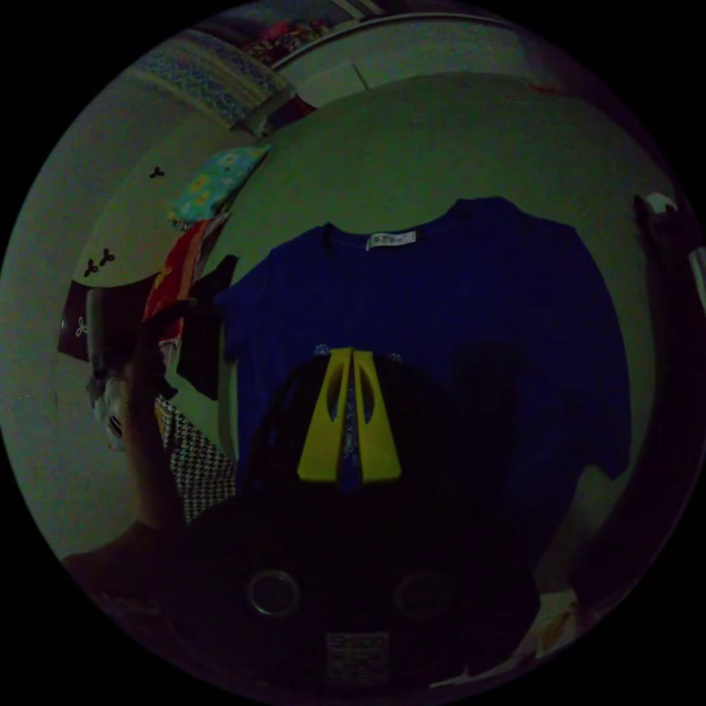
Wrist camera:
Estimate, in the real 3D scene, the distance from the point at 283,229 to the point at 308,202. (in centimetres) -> approx. 9.6cm
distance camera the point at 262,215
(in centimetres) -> approx. 55.4cm
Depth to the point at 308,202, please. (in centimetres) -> approx. 43.1cm
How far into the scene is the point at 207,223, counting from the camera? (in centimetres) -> approx. 74.6cm
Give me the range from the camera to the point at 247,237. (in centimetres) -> approx. 56.8cm
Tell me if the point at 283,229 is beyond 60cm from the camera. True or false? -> false
